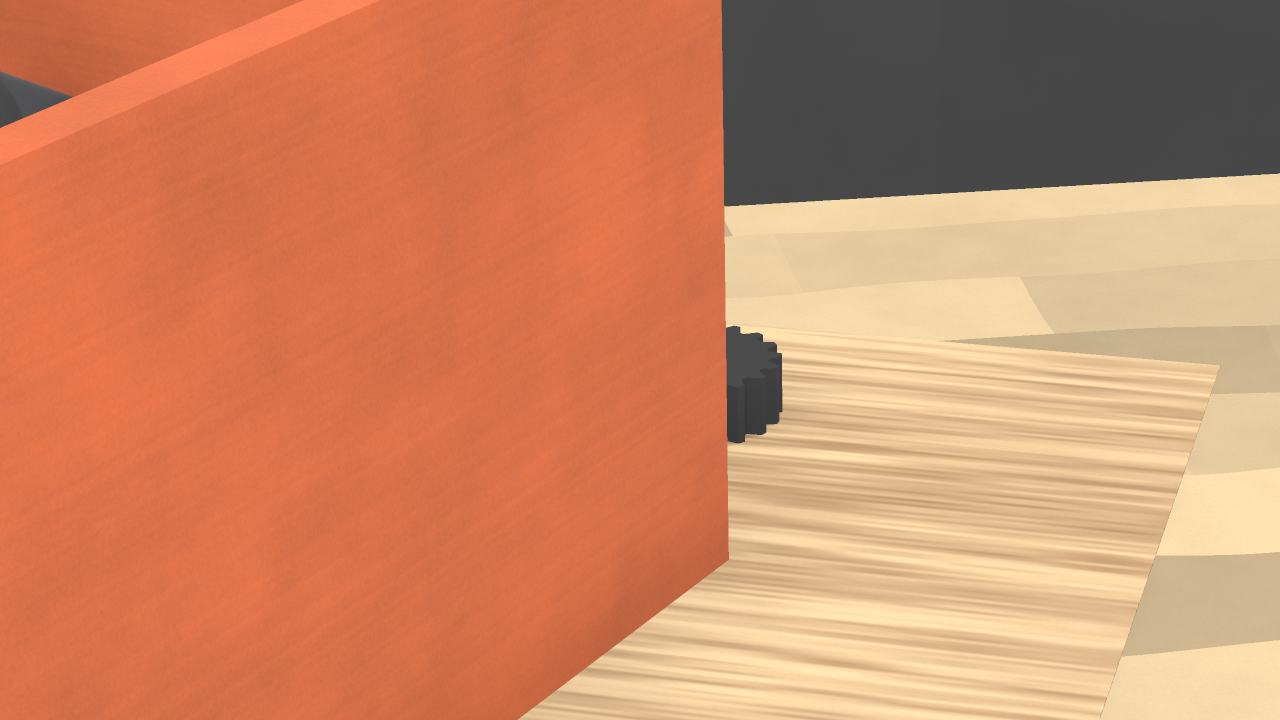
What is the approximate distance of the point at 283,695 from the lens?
2.169ft

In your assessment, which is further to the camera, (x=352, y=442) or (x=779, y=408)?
(x=779, y=408)

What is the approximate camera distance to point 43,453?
0.586 meters

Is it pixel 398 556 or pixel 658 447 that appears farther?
pixel 658 447

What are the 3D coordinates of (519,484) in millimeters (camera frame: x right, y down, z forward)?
(-25, 26, 722)

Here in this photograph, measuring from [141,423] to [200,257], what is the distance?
0.104ft

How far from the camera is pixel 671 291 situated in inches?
30.05

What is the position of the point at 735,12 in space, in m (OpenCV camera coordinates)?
(0.037, -0.135, 1.335)

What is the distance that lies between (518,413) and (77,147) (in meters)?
0.162

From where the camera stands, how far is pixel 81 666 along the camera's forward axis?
60.5 cm

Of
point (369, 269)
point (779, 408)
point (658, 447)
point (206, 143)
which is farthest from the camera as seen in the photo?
point (779, 408)

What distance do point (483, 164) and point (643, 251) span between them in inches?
2.80

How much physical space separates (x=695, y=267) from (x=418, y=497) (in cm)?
11.0

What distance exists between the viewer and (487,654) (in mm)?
724

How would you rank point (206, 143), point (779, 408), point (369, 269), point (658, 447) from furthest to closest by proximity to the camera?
1. point (779, 408)
2. point (658, 447)
3. point (369, 269)
4. point (206, 143)

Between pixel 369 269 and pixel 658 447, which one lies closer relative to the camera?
pixel 369 269

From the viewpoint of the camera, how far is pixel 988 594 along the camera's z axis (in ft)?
2.594

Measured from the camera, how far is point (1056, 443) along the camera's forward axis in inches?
34.21

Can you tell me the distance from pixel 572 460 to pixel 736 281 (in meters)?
0.249

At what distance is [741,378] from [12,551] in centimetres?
31.9

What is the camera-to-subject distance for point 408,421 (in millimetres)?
681

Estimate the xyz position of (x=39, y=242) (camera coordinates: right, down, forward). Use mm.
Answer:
(-100, -20, 575)

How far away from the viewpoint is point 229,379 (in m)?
0.628
